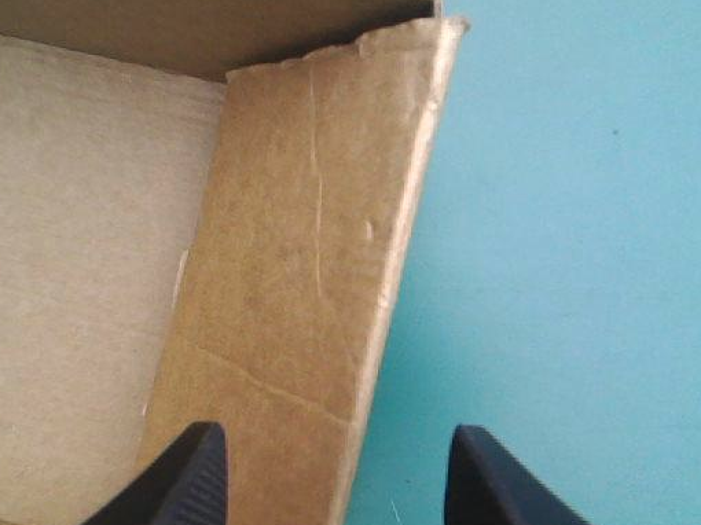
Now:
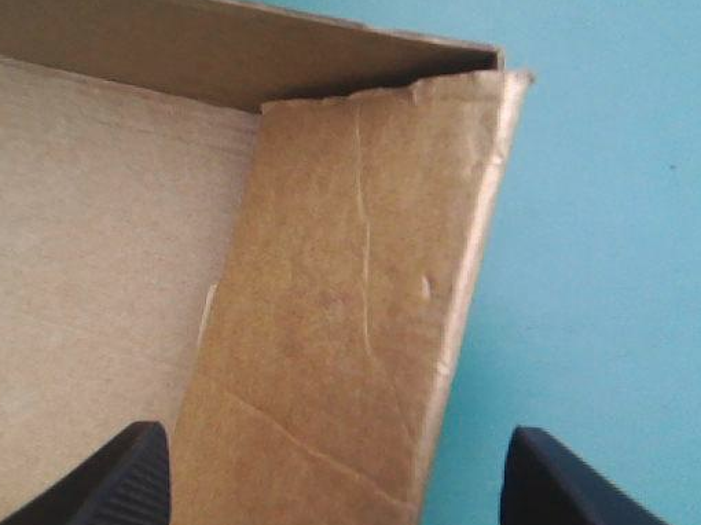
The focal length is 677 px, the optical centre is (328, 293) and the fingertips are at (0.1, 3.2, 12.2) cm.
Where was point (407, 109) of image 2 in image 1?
[354, 64]
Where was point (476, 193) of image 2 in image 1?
[413, 138]
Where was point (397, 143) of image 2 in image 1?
[346, 98]
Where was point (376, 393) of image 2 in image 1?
[326, 330]
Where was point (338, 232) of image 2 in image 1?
[295, 189]
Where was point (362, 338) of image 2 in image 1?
[314, 283]
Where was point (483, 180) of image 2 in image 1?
[420, 126]
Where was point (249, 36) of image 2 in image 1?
[205, 0]
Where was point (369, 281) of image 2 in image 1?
[320, 230]
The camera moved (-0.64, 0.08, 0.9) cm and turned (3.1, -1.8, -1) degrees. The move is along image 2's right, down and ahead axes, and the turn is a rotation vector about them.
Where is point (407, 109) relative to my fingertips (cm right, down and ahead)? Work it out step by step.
In image 1: (354, 64)
Lens distortion: small
Without the rotation = (354, 64) rotated by (-3.1, 1.8, 1) degrees = (378, 104)
Shift in x = 378 - 407 = -29 px
Pixels from centre = 378 - 328 = 50 px
Depth = (focal length * move right - pixels from centre * move ahead) / shift = (677 * (-0.64) - 50 * 0.9) / (-29) = (-433.28 - 45) / (-29) = -478.28 / (-29) = 16.5 cm
Right of the camera = (x - centre x) * depth / focal length = (407 - 328) * 16.5 / 677 = 1.9 cm
Down from the camera = (y - centre y) * depth / focal length = (109 - 293) * 16.5 / 677 = -4.5 cm
Offset = (right, down, depth) - fingertips = (1.9, -4.5, 16.5) - (0.1, 3.2, 12.2) = (1.8, -7.7, 4.3) cm
Between the fingers? no
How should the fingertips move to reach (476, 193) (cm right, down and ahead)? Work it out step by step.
In image 1: (413, 138)
Lens distortion: small
Without the rotation = (413, 138) rotated by (-3.1, 1.8, 1) degrees = (436, 177)
Shift in x = 436 - 476 = -40 px
Pixels from centre = 436 - 328 = 108 px
Depth = (focal length * move right - pixels from centre * move ahead) / shift = (677 * (-0.64) - 108 * 0.9) / (-40) = (-433.28 - 97.2) / (-40) = -530.48 / (-40) = 13.3 cm
Right of the camera = (x - centre x) * depth / focal length = (476 - 328) * 13.3 / 677 = 2.9 cm
Down from the camera = (y - centre y) * depth / focal length = (193 - 293) * 13.3 / 677 = -2.0 cm
Offset = (right, down, depth) - fingertips = (2.9, -2.0, 13.3) - (0.1, 3.2, 12.2) = (2.8, -5.2, 1.1) cm
Between the fingers? no
